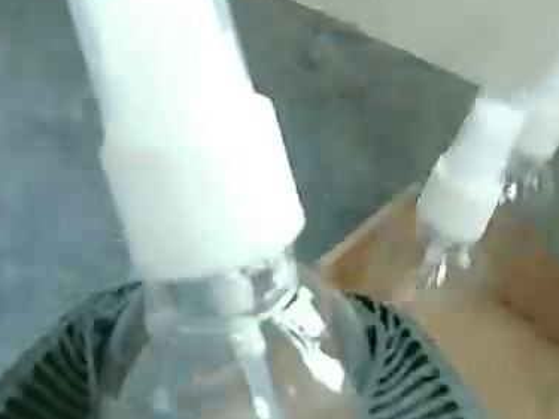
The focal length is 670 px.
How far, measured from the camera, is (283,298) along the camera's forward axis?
8.9 cm

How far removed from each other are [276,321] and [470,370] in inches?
9.53

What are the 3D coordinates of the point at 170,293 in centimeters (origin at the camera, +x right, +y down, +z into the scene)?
(-1.4, 1.1, 8.6)

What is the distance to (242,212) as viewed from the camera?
7.8cm

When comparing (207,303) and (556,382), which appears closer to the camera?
(207,303)

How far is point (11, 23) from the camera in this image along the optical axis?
0.43m

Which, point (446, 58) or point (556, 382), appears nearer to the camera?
point (556, 382)

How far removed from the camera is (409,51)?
18.02 inches

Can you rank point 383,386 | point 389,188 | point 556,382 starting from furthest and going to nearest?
point 389,188
point 556,382
point 383,386

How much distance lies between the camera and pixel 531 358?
0.32m

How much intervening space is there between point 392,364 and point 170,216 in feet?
0.13

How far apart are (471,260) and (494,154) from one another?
1.71 inches

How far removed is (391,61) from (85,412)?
0.39 metres

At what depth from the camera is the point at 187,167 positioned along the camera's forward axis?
7.6 cm

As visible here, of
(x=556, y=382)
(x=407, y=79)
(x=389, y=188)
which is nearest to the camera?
(x=556, y=382)

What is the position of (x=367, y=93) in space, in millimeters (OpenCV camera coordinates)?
(56, -74, 426)

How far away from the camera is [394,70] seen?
44.3 cm

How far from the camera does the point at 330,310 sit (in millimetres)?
96

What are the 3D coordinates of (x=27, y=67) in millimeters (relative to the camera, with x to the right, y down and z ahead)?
(-155, -87, 407)

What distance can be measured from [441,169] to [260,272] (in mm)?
139

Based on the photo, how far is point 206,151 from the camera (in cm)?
7.6

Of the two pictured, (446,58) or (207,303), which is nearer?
(207,303)

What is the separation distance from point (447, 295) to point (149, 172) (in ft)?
0.57
